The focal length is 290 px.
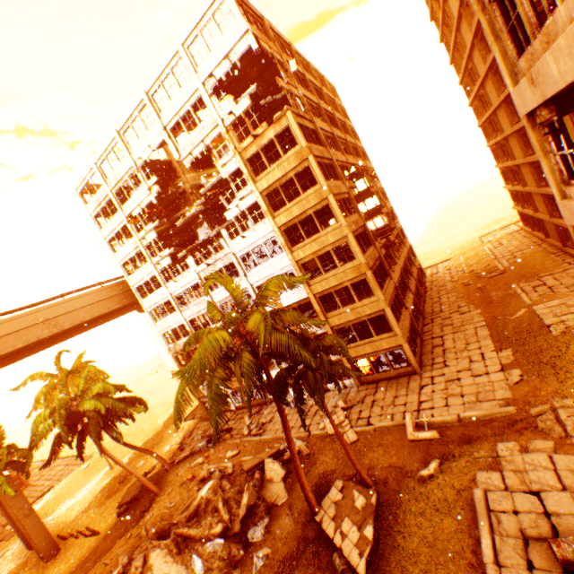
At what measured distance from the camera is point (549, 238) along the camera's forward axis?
31.4 m

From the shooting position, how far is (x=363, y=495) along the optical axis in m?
13.5

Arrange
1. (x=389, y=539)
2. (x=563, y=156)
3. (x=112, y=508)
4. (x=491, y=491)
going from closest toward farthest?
(x=563, y=156) < (x=491, y=491) < (x=389, y=539) < (x=112, y=508)

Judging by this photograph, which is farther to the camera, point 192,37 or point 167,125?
point 167,125

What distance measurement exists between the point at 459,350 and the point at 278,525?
16.8m

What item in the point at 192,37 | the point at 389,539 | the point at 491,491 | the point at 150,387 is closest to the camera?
the point at 491,491

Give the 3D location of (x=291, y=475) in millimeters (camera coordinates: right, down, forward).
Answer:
(304, 11645, 17703)

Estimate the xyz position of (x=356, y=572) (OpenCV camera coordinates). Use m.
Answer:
(2.71, 11.13, 11.18)

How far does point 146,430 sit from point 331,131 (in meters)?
44.9

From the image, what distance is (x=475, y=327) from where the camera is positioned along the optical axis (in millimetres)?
23422

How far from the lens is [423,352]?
23.6 m

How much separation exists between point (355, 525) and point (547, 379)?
12.1m

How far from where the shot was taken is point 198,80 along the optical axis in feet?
70.3

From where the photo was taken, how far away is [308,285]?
23.0 metres

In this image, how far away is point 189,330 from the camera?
30.8 meters

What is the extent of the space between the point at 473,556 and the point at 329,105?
36.5 metres

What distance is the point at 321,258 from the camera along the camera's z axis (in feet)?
125

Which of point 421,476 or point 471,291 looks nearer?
point 421,476

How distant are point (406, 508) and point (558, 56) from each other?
1521 centimetres

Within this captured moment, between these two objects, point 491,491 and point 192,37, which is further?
point 192,37

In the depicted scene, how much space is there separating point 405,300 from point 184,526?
75.8 feet

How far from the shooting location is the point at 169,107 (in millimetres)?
23406

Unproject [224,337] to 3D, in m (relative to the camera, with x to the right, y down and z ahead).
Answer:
(-2.28, 1.86, 10.52)
